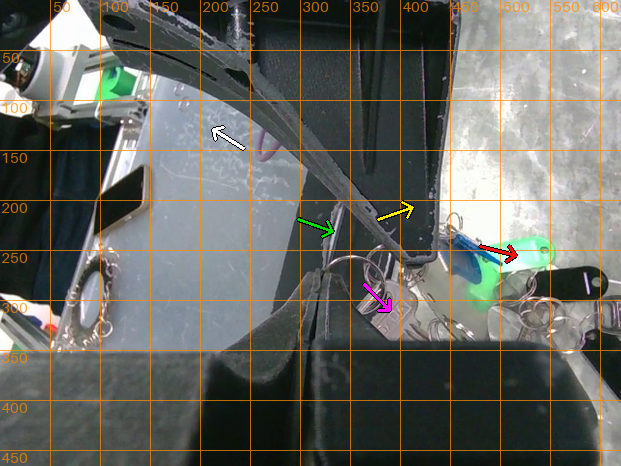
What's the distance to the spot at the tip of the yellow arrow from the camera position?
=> 0.132 m
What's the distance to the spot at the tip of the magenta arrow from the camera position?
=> 0.348 m
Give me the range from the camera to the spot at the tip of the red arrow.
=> 0.287 m
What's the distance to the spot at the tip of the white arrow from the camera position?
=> 0.565 m
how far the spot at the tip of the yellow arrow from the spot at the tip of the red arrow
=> 0.193 m
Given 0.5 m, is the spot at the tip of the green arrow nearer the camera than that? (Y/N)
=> Y
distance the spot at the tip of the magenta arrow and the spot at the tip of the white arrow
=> 0.353 m
